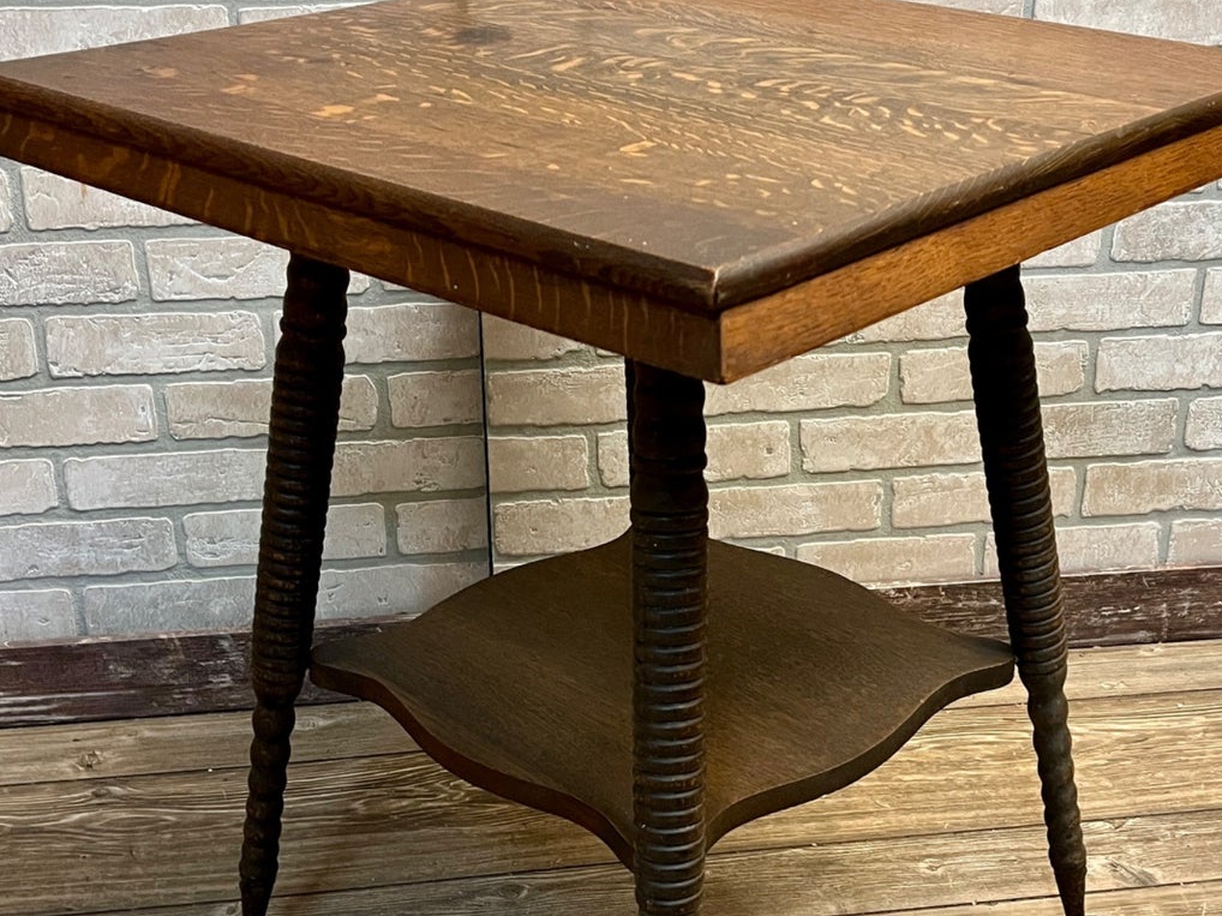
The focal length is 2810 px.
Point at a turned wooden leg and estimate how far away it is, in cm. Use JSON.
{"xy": [670, 782], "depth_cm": 184.5}
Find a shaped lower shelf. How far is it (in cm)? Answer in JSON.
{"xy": [576, 671], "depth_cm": 214.1}
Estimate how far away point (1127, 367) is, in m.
2.701
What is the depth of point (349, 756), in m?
2.634
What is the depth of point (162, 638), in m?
2.663
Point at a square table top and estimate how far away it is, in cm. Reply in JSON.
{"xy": [648, 142], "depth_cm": 175.8}
